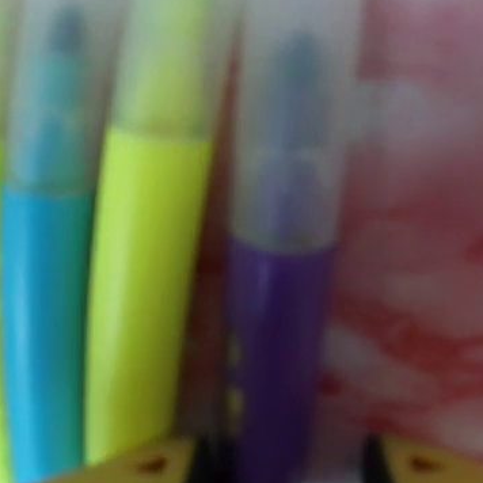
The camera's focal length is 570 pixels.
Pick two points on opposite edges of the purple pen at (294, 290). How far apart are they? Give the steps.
True size ≈ 1.4 cm
Opposite edges: (230, 285), (330, 294)
Size in the image = sqrt((330 - 230)^2 + (294 - 285)^2) = 100 px
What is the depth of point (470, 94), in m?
0.077
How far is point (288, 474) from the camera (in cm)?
8.1
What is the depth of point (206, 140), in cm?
7.7
